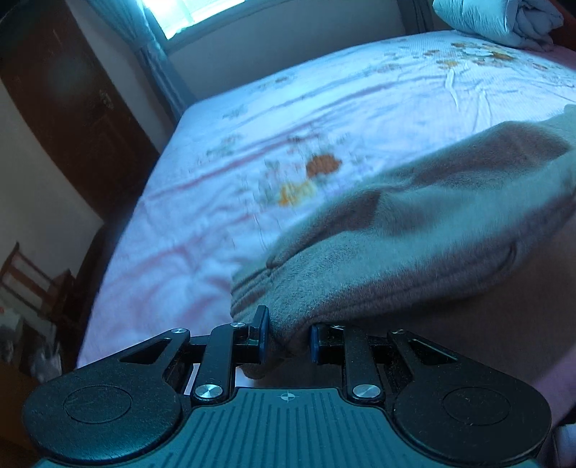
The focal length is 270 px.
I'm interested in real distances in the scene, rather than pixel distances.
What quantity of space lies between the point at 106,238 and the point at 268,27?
1923 millimetres

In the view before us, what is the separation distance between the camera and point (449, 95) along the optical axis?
40.0cm

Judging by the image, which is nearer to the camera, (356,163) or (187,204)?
(356,163)

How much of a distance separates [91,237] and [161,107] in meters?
1.25

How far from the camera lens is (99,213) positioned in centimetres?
194.4

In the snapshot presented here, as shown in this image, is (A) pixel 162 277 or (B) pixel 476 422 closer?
(B) pixel 476 422

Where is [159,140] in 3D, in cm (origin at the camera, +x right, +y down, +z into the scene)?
(-90.5, -76.1, 164.1)

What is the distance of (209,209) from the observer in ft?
1.43

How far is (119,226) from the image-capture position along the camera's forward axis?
188.1 centimetres

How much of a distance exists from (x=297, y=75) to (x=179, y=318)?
896 mm

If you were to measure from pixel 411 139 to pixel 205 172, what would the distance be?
401mm

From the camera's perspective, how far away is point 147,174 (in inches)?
70.72

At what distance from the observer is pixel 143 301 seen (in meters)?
0.34

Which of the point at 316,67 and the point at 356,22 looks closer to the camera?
the point at 316,67

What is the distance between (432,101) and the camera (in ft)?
1.32

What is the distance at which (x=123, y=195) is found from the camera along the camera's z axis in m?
1.88

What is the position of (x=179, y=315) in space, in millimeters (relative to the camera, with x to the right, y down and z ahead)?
(-133, 82, 304)
